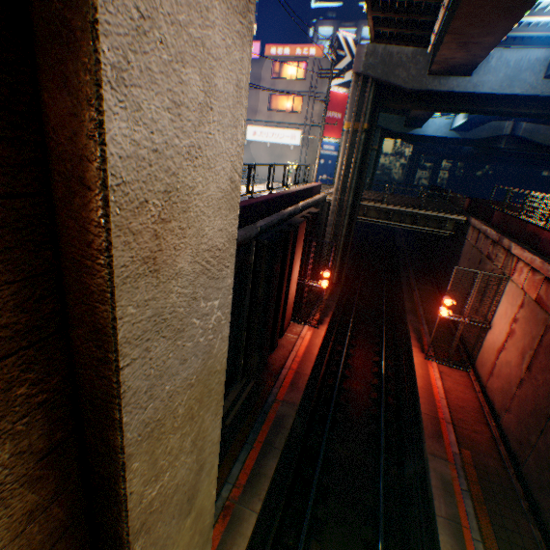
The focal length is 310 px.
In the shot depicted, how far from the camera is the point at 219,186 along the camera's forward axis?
2415 millimetres

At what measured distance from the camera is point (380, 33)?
663 inches

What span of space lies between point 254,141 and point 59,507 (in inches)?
1382

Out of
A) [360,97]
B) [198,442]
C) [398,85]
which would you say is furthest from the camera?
[360,97]

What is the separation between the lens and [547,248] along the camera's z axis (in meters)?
11.7

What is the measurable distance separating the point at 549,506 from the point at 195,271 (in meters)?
11.9

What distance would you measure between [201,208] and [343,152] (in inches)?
806

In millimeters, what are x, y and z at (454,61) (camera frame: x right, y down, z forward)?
(8651, -10328, 14882)

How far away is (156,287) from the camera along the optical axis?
195 cm

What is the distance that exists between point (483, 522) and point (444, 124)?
140 feet

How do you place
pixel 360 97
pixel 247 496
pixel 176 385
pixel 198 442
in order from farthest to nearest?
pixel 360 97 → pixel 247 496 → pixel 198 442 → pixel 176 385

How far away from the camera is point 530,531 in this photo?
886 cm

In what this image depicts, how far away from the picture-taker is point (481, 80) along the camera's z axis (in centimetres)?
1666

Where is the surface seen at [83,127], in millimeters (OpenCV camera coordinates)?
(-879, -673, 1359)

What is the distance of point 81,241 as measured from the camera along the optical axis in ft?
5.20

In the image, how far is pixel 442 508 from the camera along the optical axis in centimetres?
907

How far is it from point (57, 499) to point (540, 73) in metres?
23.5

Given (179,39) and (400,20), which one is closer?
(179,39)

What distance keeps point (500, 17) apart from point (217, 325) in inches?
564

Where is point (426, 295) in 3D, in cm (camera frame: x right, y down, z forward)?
(1145, 155, 2390)

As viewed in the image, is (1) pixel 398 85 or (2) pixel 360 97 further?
(2) pixel 360 97

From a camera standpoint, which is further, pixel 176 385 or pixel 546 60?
pixel 546 60

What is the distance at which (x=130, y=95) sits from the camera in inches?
55.3
